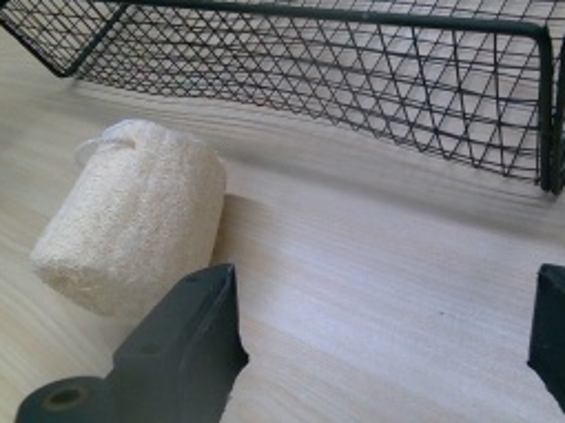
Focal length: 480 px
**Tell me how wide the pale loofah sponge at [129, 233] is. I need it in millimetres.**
about 60 mm

